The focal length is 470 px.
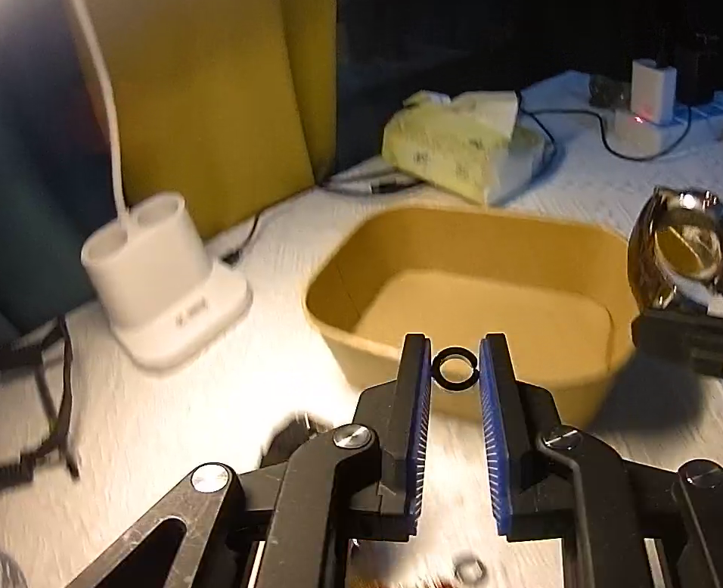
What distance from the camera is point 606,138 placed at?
41.8cm

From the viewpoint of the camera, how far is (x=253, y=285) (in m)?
0.35

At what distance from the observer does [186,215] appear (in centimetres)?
32.2

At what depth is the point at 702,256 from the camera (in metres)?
0.14

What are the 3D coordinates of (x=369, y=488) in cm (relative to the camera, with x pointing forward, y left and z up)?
(7.8, 0.0, -3.4)

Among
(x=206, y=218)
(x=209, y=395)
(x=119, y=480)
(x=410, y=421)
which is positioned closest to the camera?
(x=410, y=421)

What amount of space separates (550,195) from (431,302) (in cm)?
16.0

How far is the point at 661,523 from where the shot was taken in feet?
0.19

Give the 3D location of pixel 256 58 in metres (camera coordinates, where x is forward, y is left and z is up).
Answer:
(0.330, 0.090, 0.180)

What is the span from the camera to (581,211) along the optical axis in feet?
1.10

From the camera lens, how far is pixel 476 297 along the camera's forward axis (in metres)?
0.28

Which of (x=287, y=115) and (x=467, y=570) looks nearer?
(x=467, y=570)

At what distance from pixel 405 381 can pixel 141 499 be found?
204 mm

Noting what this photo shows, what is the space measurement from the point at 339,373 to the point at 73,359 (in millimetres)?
221

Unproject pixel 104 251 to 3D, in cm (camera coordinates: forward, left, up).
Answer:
(29.7, 18.6, 2.3)

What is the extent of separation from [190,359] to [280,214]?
0.17 metres

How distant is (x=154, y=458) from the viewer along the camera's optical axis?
9.51 inches

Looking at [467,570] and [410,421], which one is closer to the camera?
[410,421]

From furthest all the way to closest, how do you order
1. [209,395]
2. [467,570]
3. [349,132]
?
[349,132]
[209,395]
[467,570]

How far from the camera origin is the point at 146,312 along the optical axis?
1.026ft

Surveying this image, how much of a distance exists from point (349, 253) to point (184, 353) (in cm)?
13.3

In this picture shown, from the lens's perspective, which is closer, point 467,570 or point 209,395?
point 467,570

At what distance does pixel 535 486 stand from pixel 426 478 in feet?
0.48
